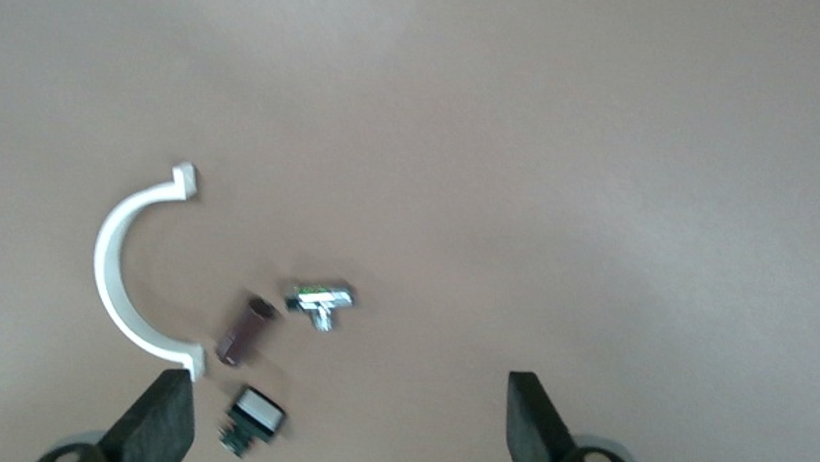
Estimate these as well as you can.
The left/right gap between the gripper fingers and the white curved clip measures 168mm left.
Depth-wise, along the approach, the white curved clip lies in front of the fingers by 310mm.
